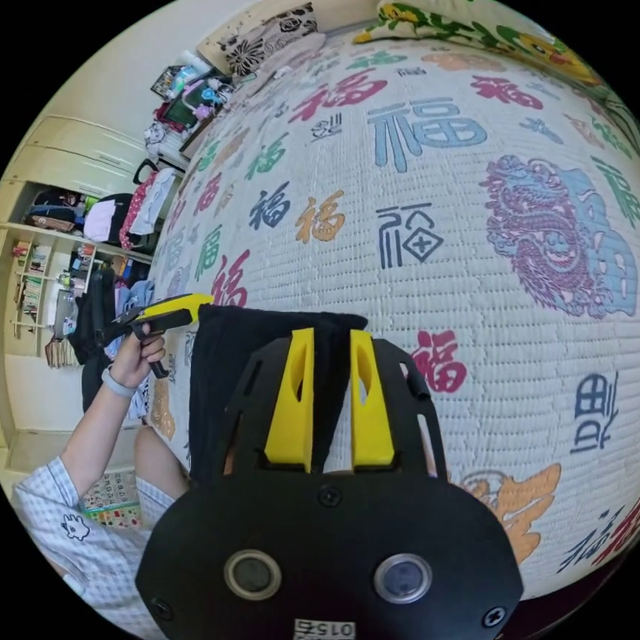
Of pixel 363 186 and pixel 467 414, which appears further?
pixel 363 186

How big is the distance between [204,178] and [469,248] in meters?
0.73

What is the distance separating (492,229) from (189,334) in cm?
46.2

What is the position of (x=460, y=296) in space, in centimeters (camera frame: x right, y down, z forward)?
(10.3, -1.9, 13.1)

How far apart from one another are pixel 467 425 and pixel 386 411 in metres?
0.10

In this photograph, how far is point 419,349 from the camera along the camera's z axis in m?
0.14

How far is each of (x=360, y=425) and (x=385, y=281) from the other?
0.13 meters

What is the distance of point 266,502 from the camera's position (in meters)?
0.04

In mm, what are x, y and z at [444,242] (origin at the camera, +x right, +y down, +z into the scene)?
(99, -64, 142)

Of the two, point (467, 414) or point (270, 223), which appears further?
point (270, 223)

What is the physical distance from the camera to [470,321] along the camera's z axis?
125 millimetres

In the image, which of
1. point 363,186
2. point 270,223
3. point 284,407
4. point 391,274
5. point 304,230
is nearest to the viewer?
point 284,407

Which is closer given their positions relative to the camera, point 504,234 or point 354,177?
point 504,234

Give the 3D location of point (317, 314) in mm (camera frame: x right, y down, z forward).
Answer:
(-2, -5, 186)

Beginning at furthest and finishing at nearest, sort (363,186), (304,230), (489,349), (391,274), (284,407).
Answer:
(304,230), (363,186), (391,274), (489,349), (284,407)

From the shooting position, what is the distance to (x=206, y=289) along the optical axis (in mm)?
333

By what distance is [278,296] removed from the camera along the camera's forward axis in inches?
9.04

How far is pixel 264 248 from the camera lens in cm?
25.6

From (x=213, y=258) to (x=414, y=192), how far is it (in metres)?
0.33

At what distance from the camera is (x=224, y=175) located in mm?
412

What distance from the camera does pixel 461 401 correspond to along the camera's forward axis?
0.389 ft

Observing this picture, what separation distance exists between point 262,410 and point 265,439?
12 millimetres

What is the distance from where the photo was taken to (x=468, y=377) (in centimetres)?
11.9
